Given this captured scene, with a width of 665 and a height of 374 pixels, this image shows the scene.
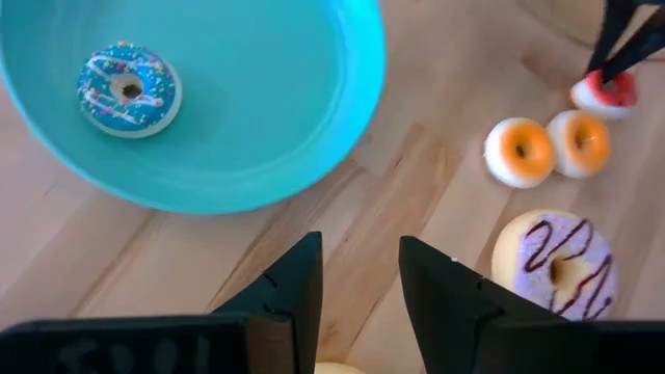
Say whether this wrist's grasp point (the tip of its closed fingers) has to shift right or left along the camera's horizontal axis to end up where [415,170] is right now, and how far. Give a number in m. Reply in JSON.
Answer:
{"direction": "right", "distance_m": 0.042}

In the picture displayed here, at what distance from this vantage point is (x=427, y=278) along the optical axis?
0.084 m

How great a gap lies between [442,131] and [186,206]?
0.168 meters

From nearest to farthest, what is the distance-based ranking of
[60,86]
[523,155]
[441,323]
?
[441,323] → [60,86] → [523,155]

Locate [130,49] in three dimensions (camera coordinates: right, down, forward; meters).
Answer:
(-0.107, -0.074, 0.175)

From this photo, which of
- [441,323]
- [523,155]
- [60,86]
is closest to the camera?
[441,323]

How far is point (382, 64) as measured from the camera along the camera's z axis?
0.206 metres

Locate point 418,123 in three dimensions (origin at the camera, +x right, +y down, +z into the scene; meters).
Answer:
(0.056, -0.045, 0.227)

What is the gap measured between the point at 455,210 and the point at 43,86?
24.2cm

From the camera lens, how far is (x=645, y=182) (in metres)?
0.264

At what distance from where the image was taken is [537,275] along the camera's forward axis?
0.663 feet

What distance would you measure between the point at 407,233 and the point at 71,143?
7.45 inches

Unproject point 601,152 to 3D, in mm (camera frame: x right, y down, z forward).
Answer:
(187, -27, 234)

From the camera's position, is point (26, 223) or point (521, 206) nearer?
point (26, 223)

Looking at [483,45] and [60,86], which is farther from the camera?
[483,45]

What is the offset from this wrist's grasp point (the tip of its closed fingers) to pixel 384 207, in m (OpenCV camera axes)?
(0.021, -0.008, 0.105)

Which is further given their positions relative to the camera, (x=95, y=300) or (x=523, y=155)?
(x=523, y=155)

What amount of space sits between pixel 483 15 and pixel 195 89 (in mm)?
215

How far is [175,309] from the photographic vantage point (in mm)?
180

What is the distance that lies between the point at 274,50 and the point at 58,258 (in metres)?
0.166

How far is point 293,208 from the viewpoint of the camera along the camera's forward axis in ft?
0.661

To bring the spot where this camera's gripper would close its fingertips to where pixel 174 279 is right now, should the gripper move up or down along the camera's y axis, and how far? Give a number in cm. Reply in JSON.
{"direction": "down", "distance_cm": 3.0}

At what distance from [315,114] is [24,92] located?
0.475 feet

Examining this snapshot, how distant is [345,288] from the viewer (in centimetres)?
20.2

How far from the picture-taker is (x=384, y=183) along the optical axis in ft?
0.710

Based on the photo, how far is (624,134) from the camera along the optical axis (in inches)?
10.49

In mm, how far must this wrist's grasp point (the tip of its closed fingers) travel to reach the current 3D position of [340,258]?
97
